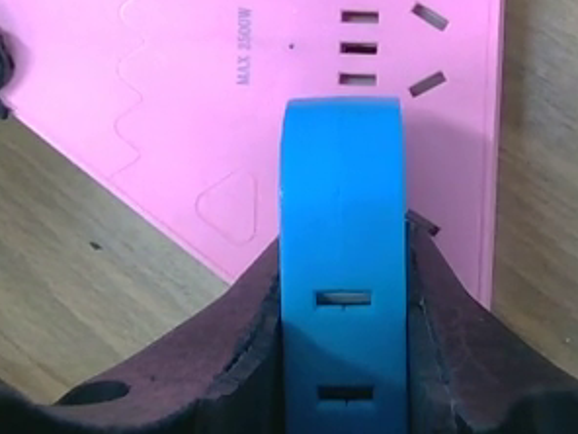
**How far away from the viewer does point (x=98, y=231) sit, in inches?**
8.7 inches

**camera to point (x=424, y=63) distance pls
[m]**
0.151 meters

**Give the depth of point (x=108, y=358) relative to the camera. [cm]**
22.5 centimeters

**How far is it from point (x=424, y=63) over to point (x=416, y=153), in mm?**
18 millimeters

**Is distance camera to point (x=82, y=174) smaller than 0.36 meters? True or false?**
true

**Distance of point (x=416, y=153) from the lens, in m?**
0.155 meters

